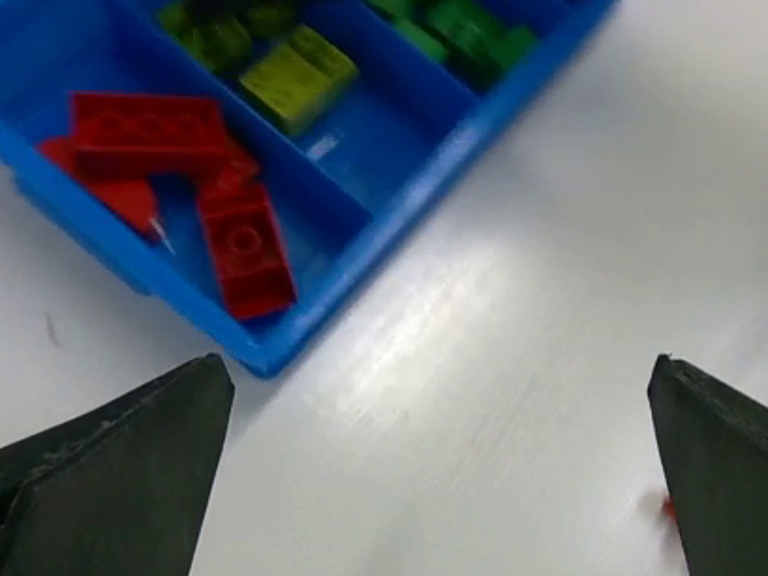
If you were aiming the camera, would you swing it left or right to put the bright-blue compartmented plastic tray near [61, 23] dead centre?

left

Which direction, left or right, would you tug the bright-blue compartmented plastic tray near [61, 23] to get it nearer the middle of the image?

right

